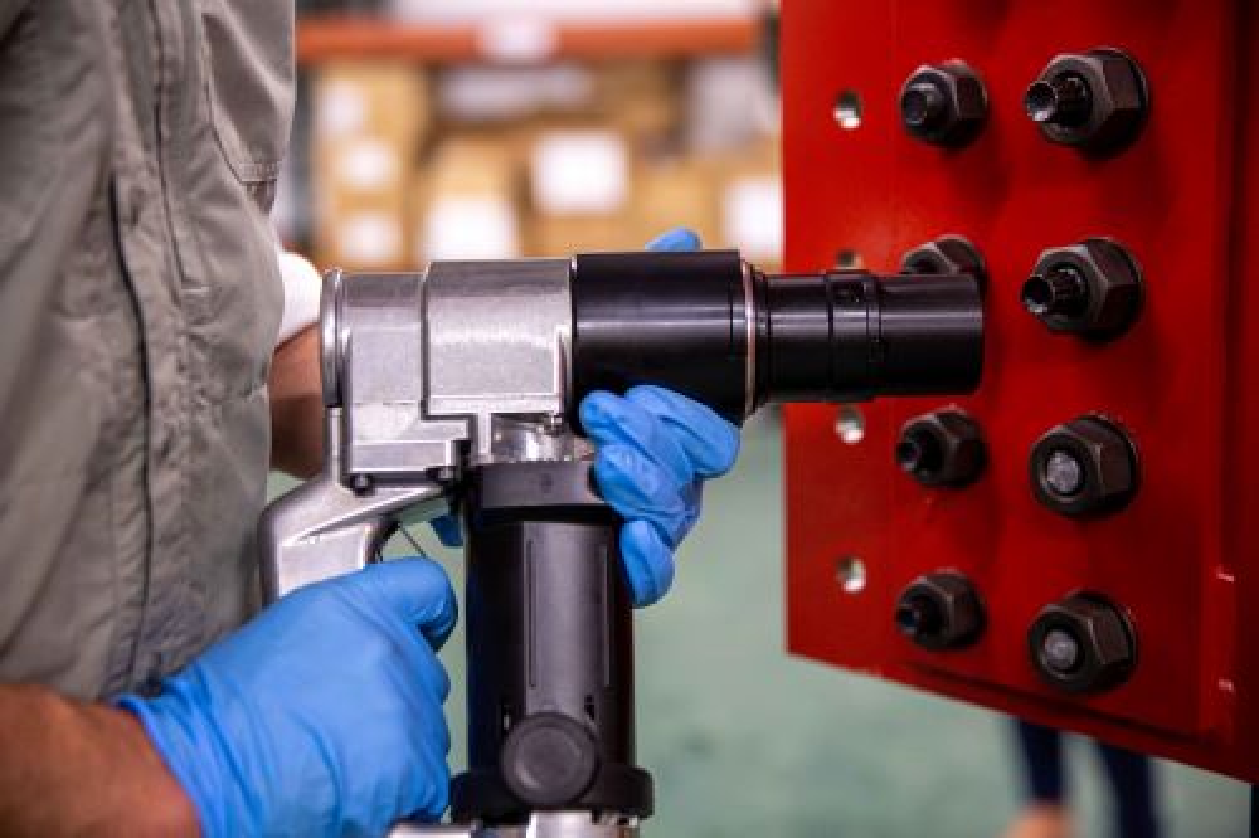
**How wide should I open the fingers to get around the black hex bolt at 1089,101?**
5.2 cm.

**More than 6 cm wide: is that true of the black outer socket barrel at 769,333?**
Yes.

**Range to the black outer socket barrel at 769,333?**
112.9 cm.

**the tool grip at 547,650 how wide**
8.1 cm.

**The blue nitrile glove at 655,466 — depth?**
112.8 cm.

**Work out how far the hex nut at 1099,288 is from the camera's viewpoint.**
112.7 cm.

